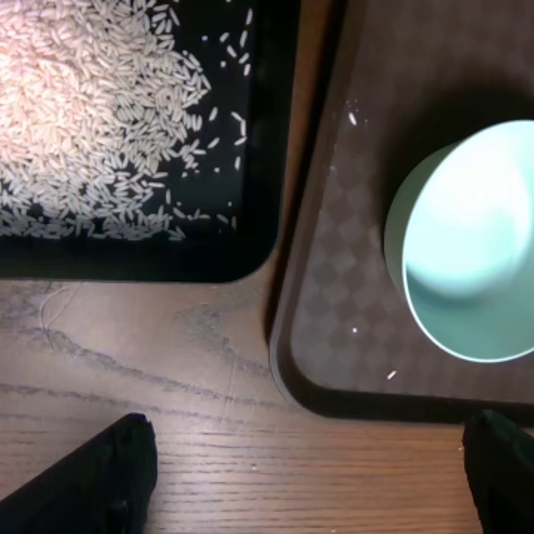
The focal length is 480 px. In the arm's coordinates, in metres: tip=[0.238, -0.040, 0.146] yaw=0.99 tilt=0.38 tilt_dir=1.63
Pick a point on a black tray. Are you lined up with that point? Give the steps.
Black tray: pixel (211, 258)
Spot straight below the gripper: (221, 290)
Offset right in the image ≈ 0.000 m
Offset up in the image ≈ 0.008 m
Image right, in the arm's axes = (cos(yaw), sin(yaw)) = (cos(0.99), sin(0.99)) = (0.549, 0.836)
Image up, in the arm's axes = (-sin(yaw), cos(yaw)) = (-0.836, 0.549)
Move = offset right × image right + offset up × image up = 0.000 × (0.549, 0.836) + 0.008 × (-0.836, 0.549) = (-0.007, 0.004) m
Target = tip + move = (0.238, -0.040) + (-0.007, 0.004) = (0.231, -0.036) m
Distance to move = √((-0.007)² + 0.004²) = 0.008 m
Lined up (within 0.02 m)? 0.008 < 0.02, so yes
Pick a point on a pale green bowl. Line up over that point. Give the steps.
Pale green bowl: pixel (499, 214)
Spot straight below the gripper: (221, 290)
Offset right in the image ≈ 0.161 m
Offset up in the image ≈ 0.024 m
Image right, in the arm's axes = (cos(yaw), sin(yaw)) = (cos(0.99), sin(0.99)) = (0.549, 0.836)
Image up, in the arm's axes = (-sin(yaw), cos(yaw)) = (-0.836, 0.549)
Move = offset right × image right + offset up × image up = 0.161 × (0.549, 0.836) + 0.024 × (-0.836, 0.549) = (0.068, 0.148) m
Target = tip + move = (0.238, -0.040) + (0.068, 0.148) = (0.306, 0.108) m
Distance to move = √(0.068² + 0.148²) = 0.163 m
Lined up already (within 0.02 m)? 0.163 ≥ 0.02, so no
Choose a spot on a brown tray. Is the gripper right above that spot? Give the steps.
Brown tray: pixel (459, 66)
Spot straight below the gripper: (221, 290)
Offset right in the image ≈ 0.130 m
Offset up in the image ≈ 0.101 m
Image right, in the arm's axes = (cos(yaw), sin(yaw)) = (cos(0.99), sin(0.99)) = (0.549, 0.836)
Image up, in the arm's axes = (-sin(yaw), cos(yaw)) = (-0.836, 0.549)
Move = offset right × image right + offset up × image up = 0.130 × (0.549, 0.836) + 0.101 × (-0.836, 0.549) = (-0.013, 0.164) m
Target = tip + move = (0.238, -0.040) + (-0.013, 0.164) = (0.225, 0.124) m
Distance to move = √((-0.013)² + 0.164²) = 0.165 m
Lined up (within 0.02 m)? 0.165 ≥ 0.02, so no
